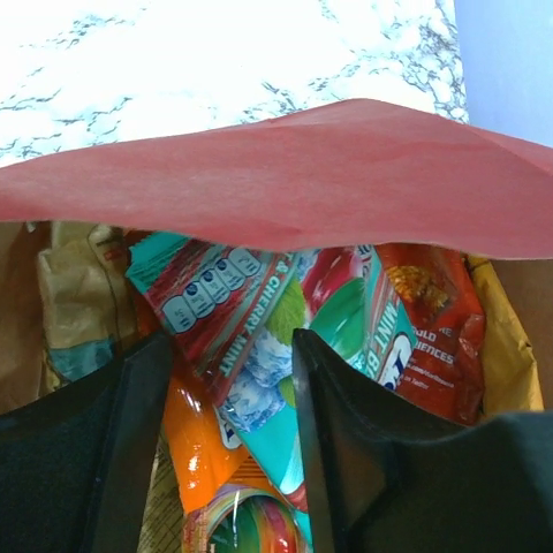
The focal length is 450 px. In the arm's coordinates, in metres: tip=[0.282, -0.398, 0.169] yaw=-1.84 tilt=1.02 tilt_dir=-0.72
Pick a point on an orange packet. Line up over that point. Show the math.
Orange packet: at (444, 373)
Going straight down, the gripper lands at: (203, 333)
Gap right in the image ~ 0.148 m
Gap up in the image ~ -0.032 m
Image right, in the arm's axes = (cos(yaw), sin(yaw)) = (cos(-1.84), sin(-1.84)) = (-0.266, -0.964)
Image up, in the arm's axes = (-sin(yaw), cos(yaw)) = (0.964, -0.266)
Move = gap right * image right + gap up * image up = 0.148 * (-0.266, -0.964) + (-0.032) * (0.964, -0.266) = (-0.070, -0.134) m
Goal = tip + move = (0.282, -0.398) + (-0.070, -0.134) = (0.212, -0.532) m
Distance to move = sqrt((-0.070)**2 + (-0.134)**2) = 0.151 m
Lined up before moving (within 0.02 m)? 0.151 >= 0.02, so no
